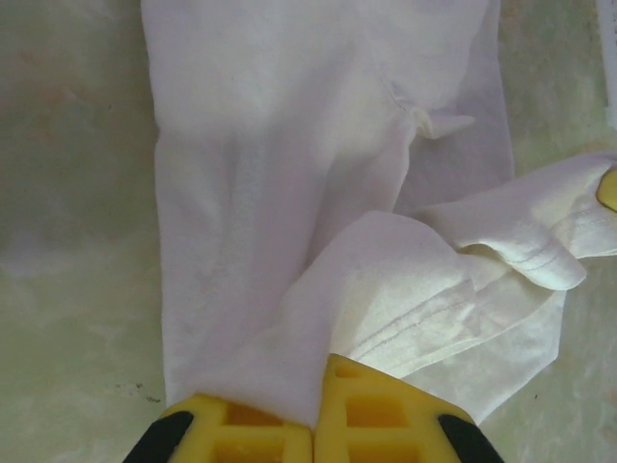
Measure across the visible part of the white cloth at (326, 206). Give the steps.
Actual span ≈ 19.3 cm
Edges: (159, 217), (590, 190)
Apparent span = sqrt((590 - 159)^2 + (217 - 190)^2) = 432 px
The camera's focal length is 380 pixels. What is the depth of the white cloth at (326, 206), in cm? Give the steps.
Distance from the camera = focal length * actual span / apparent span = 380 * 19.3 / 432 = 17.0 cm
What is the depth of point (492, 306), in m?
0.172
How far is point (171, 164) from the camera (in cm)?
14.5
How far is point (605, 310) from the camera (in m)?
0.363
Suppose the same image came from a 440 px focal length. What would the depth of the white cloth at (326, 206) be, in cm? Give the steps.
Distance from the camera = focal length * actual span / apparent span = 440 * 19.3 / 432 = 19.7 cm
